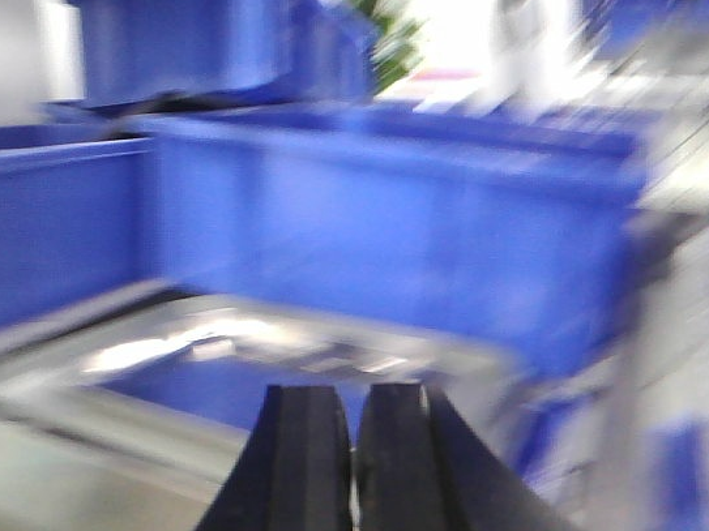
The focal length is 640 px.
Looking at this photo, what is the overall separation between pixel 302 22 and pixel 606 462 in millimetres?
755

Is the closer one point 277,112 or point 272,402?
point 272,402

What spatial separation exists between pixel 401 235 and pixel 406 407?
0.438 metres

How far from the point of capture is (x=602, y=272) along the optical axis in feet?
1.616

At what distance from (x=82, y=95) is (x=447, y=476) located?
0.978 meters

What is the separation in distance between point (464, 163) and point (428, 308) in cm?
12.8

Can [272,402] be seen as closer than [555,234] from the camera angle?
Yes

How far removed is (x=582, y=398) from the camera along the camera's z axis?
47.2cm

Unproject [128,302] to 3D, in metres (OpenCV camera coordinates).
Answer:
(-0.215, 0.035, 0.616)

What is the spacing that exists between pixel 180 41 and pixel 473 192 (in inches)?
20.77

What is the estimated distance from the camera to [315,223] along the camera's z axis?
56.5 cm

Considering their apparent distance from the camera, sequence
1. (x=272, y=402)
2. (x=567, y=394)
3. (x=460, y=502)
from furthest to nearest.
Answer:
(x=567, y=394)
(x=272, y=402)
(x=460, y=502)

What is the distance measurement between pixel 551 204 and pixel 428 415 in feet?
1.363

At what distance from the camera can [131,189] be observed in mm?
632

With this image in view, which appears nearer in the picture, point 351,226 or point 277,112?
point 351,226

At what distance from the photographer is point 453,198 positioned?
515 mm

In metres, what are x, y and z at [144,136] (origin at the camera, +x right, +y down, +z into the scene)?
(-0.207, -0.127, 0.632)

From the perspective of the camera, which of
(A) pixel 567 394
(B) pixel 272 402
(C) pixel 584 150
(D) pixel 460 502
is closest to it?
(D) pixel 460 502

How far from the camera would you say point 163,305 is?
607 mm

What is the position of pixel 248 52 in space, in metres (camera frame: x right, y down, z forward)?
(-0.136, -0.275, 0.829)

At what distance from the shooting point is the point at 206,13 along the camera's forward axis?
33.23 inches

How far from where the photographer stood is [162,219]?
0.641m

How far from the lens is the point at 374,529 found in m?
0.080
